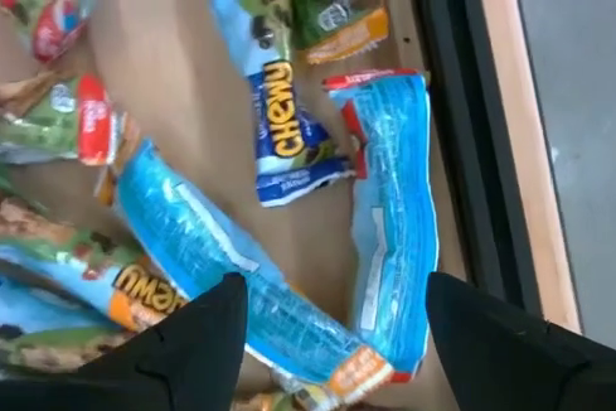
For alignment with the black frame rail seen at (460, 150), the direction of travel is right.
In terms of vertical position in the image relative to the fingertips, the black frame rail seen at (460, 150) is further up.
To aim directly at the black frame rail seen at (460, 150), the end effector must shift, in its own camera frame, up.
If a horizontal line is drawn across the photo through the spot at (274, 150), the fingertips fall below it.
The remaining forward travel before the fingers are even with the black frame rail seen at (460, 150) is 6.0 cm.
